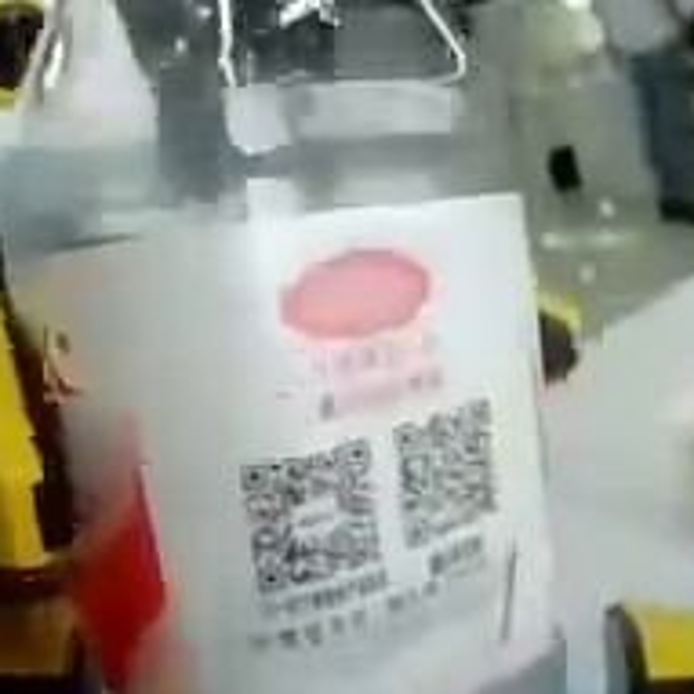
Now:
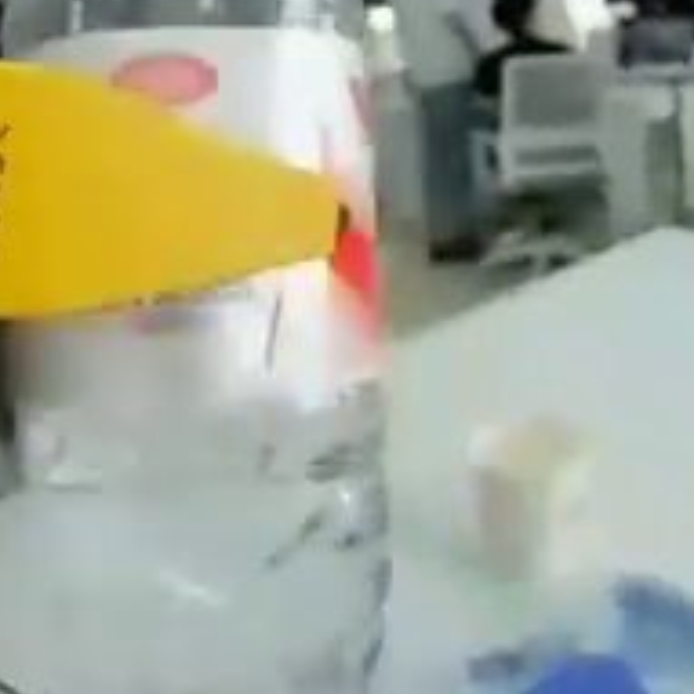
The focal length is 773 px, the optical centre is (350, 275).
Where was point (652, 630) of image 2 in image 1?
out of view
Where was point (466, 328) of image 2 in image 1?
[682, 296]
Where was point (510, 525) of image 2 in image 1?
out of view
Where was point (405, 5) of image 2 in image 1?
out of view
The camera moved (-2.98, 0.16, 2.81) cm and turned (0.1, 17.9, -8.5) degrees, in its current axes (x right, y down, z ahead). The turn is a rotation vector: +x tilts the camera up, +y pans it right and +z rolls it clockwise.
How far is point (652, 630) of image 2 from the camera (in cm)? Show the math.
Same point in image 1: out of view, so can't triangulate
Depth: about 32.0 cm
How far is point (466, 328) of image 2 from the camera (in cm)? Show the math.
Same point in image 1: (682, 296)
Lens distortion: too large to triangulate
Depth: about 81.9 cm
